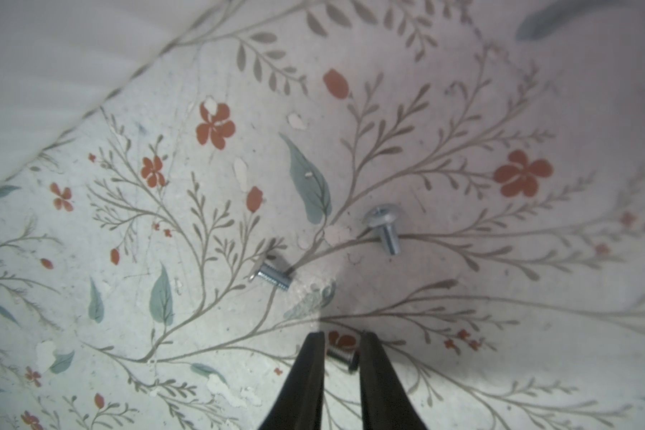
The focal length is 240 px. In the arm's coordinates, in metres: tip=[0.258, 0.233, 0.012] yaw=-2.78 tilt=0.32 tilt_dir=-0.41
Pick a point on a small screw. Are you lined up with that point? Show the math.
Small screw: pixel (341, 356)
Going straight down, the gripper lands at: (346, 335)
Error right in the picture ≈ -0.002 m
Error up in the picture ≈ -0.010 m
Picture right, in the arm's axes = (cos(yaw), sin(yaw)) = (cos(-2.78), sin(-2.78)) = (-0.935, -0.354)
Picture up, in the arm's axes = (-sin(yaw), cos(yaw)) = (0.354, -0.935)
Move = error right * picture right + error up * picture up = -0.002 * (-0.935, -0.354) + (-0.010) * (0.354, -0.935) = (-0.002, 0.010) m
Goal = tip + move = (0.258, 0.233) + (-0.002, 0.010) = (0.256, 0.243) m
Distance to move = sqrt((-0.002)^2 + 0.010^2) = 0.010 m
Lined up (within 0.02 m)? 0.010 < 0.02, so yes
